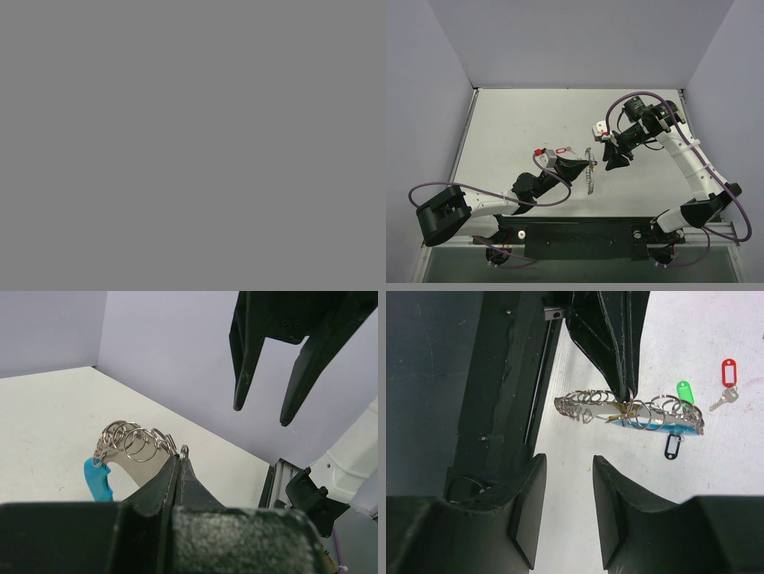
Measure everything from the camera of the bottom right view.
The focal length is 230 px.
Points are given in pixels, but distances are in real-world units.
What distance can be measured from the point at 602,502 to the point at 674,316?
41.4 cm

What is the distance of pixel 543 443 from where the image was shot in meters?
0.432

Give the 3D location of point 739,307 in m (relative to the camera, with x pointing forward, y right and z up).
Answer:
(0.392, 0.282, 0.212)

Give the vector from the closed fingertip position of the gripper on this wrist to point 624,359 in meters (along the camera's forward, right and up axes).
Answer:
(0.014, 0.039, 0.070)

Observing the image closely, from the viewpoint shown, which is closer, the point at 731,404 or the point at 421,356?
the point at 731,404

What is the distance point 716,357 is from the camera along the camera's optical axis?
15.64 inches

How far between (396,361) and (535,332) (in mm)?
287

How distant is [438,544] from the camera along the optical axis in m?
0.037

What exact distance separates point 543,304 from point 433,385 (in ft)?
1.190

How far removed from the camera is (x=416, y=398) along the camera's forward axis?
45.7 cm

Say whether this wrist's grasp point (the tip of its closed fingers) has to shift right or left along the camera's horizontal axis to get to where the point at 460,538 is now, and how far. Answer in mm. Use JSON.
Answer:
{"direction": "left", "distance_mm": 18}

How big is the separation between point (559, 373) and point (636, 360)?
0.910 ft

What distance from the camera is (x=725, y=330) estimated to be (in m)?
0.395

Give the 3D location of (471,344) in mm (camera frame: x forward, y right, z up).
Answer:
(443, -197, 168)

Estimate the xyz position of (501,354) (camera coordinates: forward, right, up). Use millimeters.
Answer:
(438, -138, 145)

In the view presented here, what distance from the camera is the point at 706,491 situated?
40.2 cm

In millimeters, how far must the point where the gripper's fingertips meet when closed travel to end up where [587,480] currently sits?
285

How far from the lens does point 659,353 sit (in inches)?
16.03

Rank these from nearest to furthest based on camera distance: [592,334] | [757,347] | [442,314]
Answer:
[592,334]
[757,347]
[442,314]

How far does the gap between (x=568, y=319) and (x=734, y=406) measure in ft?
1.148

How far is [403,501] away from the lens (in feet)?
0.108

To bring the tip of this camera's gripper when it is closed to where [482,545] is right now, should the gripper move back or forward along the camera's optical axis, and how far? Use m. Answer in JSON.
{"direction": "back", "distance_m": 0.096}

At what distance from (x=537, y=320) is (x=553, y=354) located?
71mm

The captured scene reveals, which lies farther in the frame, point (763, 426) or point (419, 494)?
point (419, 494)

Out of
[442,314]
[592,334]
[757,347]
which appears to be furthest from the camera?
[442,314]

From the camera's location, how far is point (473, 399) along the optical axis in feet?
1.460

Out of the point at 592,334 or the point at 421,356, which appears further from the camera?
the point at 421,356
